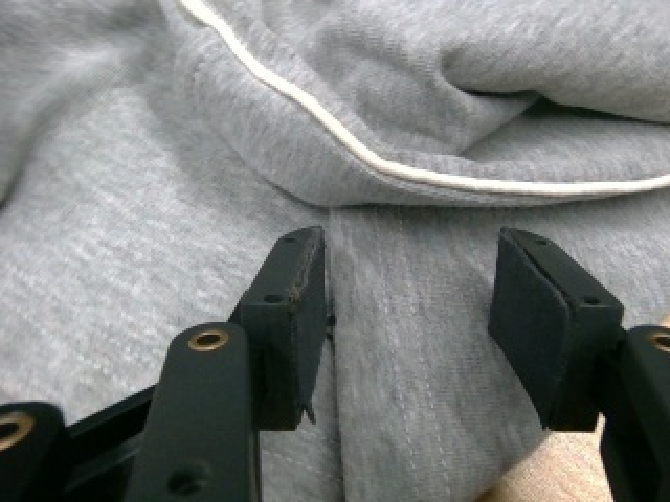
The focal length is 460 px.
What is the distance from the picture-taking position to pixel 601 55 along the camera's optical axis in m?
0.115

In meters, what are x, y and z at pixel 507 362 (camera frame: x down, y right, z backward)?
(0.023, 0.035, -0.090)

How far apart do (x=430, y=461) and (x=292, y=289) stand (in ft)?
0.132

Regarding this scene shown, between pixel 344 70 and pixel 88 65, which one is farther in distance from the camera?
pixel 88 65

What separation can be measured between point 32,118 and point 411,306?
12.0cm

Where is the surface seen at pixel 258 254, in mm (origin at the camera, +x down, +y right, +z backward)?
(1, -17, -108)

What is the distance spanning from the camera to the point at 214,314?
0.101m

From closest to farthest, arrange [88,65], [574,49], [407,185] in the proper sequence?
[407,185], [574,49], [88,65]

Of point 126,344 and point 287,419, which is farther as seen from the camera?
point 126,344

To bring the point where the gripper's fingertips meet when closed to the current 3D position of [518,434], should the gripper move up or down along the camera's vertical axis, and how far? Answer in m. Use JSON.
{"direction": "down", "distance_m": 0.028}

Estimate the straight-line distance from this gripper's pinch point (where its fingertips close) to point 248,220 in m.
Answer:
0.042

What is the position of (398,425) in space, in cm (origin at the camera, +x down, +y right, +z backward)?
(3.2, 1.2, -8.3)

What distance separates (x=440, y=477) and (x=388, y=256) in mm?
46

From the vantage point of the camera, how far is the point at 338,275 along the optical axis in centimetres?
10.1

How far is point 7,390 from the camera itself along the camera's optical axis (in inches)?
3.77

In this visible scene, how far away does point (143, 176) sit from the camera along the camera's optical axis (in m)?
0.134

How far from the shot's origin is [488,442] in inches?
3.24

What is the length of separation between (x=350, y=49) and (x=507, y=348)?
88mm

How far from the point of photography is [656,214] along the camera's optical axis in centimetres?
10.6

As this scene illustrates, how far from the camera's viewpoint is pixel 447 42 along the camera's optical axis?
0.387 ft

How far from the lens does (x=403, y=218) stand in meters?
0.108

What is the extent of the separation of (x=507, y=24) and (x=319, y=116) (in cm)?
6.6

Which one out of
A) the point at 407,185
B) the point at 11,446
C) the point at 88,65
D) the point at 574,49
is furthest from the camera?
the point at 88,65

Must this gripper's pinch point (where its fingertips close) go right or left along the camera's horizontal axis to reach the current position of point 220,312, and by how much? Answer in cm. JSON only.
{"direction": "left", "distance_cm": 4.3}

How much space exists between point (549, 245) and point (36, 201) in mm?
122

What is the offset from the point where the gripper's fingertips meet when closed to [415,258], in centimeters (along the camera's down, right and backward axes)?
(-0.5, 0.0, 0.8)

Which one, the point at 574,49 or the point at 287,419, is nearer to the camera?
the point at 287,419
